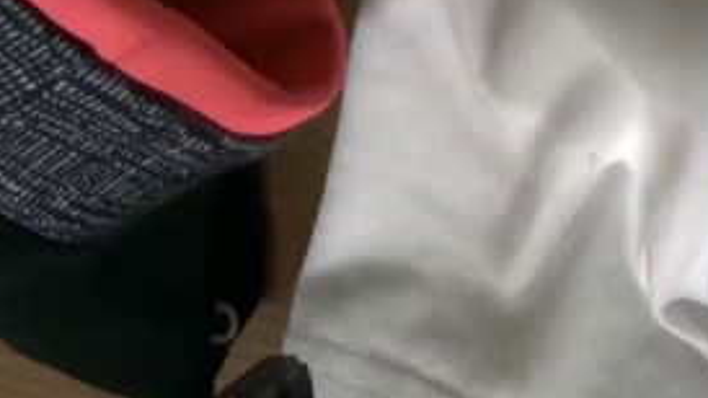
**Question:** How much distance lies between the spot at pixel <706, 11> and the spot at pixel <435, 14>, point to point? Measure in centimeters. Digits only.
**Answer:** 4.5

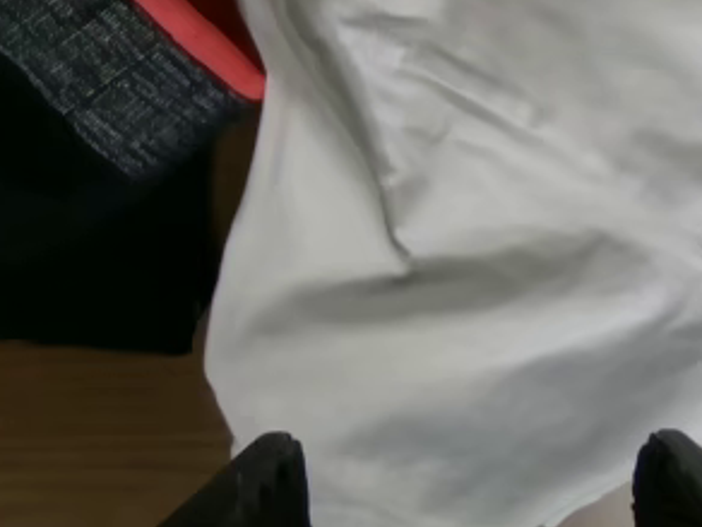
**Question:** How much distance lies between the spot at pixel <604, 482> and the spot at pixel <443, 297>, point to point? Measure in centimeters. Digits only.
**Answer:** 7.8

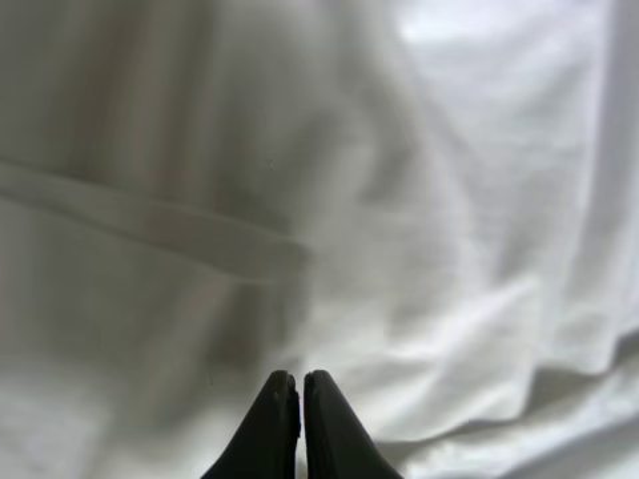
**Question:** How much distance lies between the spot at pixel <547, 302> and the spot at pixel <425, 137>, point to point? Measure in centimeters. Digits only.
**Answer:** 7.3

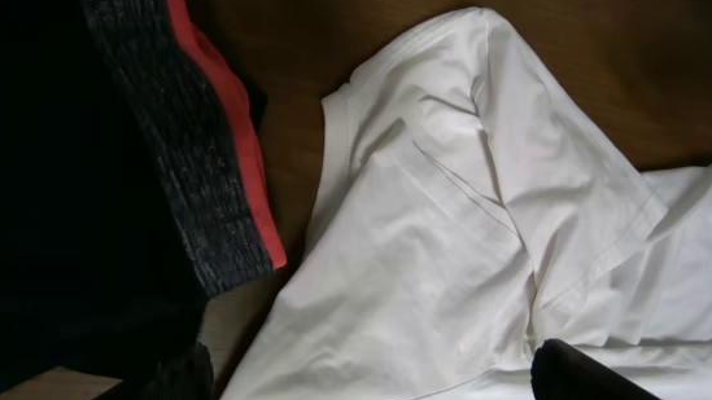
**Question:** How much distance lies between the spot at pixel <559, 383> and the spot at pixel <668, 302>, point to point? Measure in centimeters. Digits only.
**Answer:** 36.4

